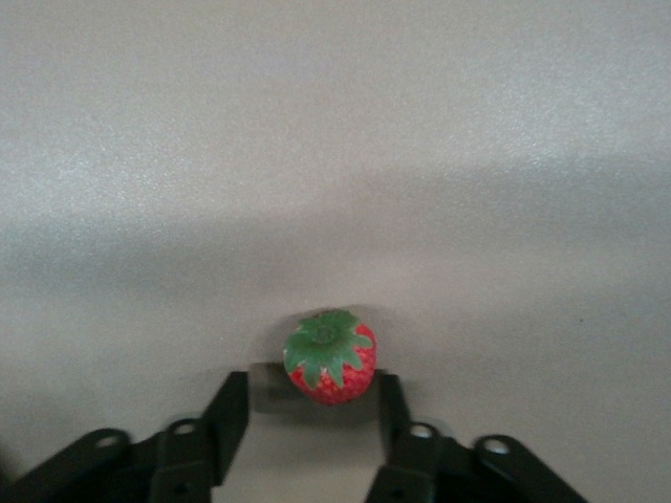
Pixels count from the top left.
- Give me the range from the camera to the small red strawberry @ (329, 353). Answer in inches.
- 5.2in
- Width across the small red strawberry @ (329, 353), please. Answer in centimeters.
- 3.1cm
